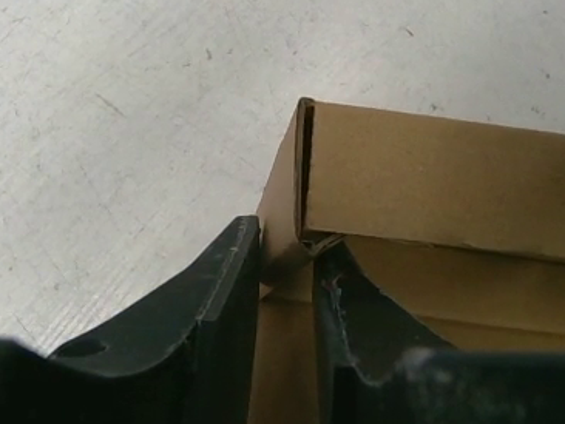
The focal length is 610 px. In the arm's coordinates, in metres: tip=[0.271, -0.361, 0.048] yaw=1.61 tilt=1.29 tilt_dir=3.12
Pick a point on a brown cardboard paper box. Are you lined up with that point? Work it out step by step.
Brown cardboard paper box: pixel (488, 225)
Where the gripper would land, going straight down: (285, 236)
Gap right in the picture: about 0.031 m
Gap up in the picture: about -0.009 m
Picture right, in the arm's axes = (cos(yaw), sin(yaw)) = (cos(1.61), sin(1.61)) = (-0.039, 0.999)
Picture up, in the arm's axes = (-sin(yaw), cos(yaw)) = (-0.999, -0.039)
Move = gap right * picture right + gap up * picture up = 0.031 * (-0.039, 0.999) + (-0.009) * (-0.999, -0.039) = (0.008, 0.031) m
Target = tip + move = (0.271, -0.361) + (0.008, 0.031) = (0.279, -0.330) m
Length of the move = sqrt(0.008^2 + 0.031^2) = 0.032 m
Lined up (within 0.02 m)? 0.032 >= 0.02, so no
